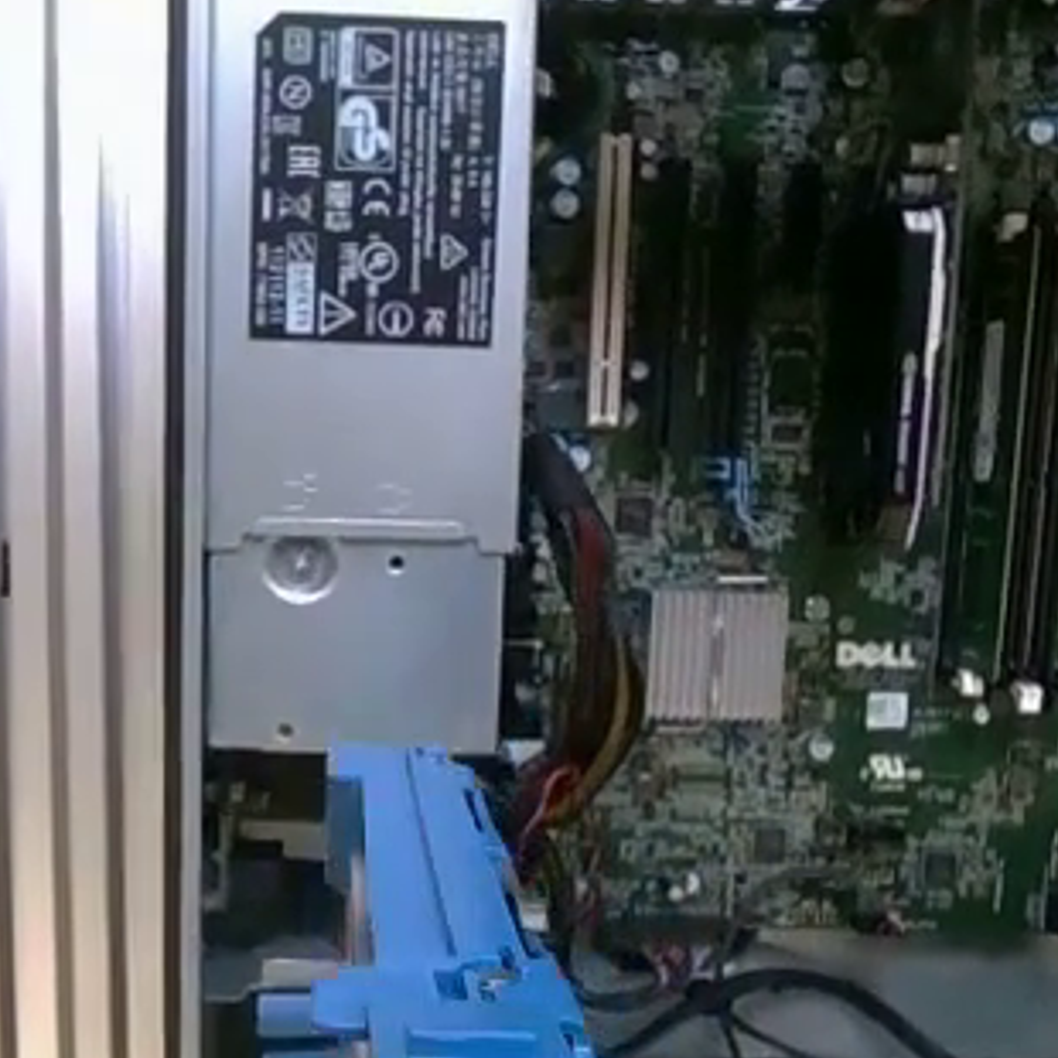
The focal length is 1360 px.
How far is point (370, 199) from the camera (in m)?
0.283
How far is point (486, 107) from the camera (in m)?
0.280
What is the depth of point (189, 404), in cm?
28.7
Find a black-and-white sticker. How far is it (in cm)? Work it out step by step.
Pixel: (380, 110)
Edges: (369, 343), (383, 19)
Size in the image = sqrt((383 - 369)^2 + (343 - 19)^2) = 324 px
Actual size ≈ 6.5 cm
Depth = focal length * actual size / size in the image = 1360 * 6.5 / 324 = 27.3 cm
